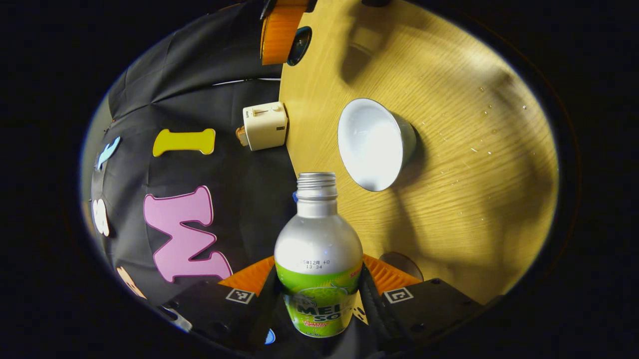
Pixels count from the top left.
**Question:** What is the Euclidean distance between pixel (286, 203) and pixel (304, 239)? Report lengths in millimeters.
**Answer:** 464

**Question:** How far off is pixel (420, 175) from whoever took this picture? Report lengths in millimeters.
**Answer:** 151

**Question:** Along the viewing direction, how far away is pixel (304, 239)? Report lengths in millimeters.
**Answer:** 86

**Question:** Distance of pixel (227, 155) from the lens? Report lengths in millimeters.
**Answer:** 524

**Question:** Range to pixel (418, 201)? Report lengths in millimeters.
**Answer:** 159

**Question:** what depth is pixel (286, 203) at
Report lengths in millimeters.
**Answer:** 536

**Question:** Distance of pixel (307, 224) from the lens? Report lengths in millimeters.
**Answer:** 93

